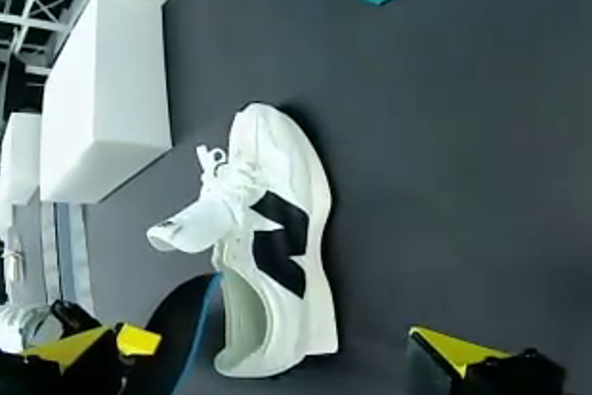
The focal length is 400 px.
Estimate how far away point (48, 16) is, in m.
3.659
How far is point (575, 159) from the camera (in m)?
0.238
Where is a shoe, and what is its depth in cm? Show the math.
Location: (262, 207)
Opposite edges: (208, 148), (315, 353)
Span in the image = sqrt((315 - 208)^2 + (353 - 148)^2) = 231 px
Actual span: about 24.1 cm
Distance = focal length * actual span / span in the image = 400 * 24.1 / 231 = 41.7 cm
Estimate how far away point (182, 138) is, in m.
0.629
